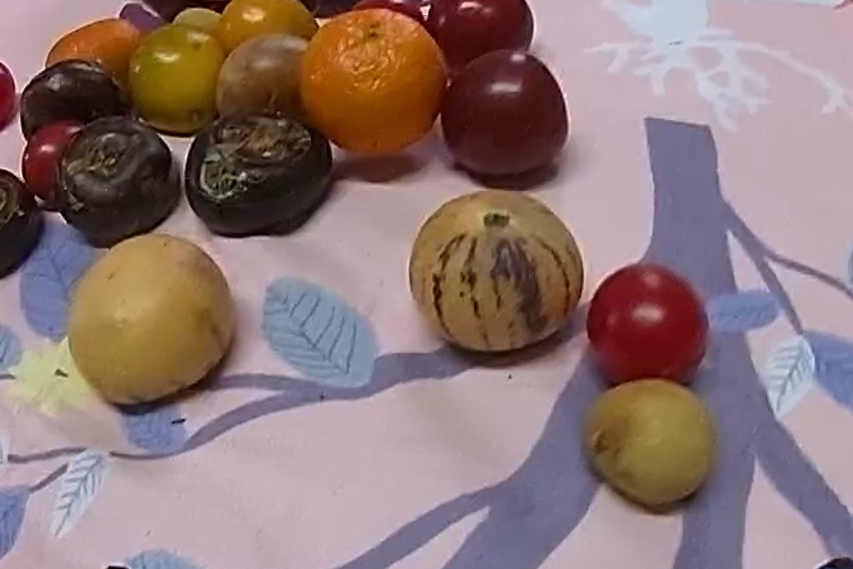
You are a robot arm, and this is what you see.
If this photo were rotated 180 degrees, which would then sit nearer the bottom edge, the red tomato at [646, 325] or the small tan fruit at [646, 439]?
the red tomato
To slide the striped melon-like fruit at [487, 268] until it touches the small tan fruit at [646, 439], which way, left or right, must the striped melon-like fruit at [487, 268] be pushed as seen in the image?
right
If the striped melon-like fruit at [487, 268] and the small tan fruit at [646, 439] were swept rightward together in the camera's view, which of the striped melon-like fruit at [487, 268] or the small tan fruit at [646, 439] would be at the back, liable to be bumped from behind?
the striped melon-like fruit
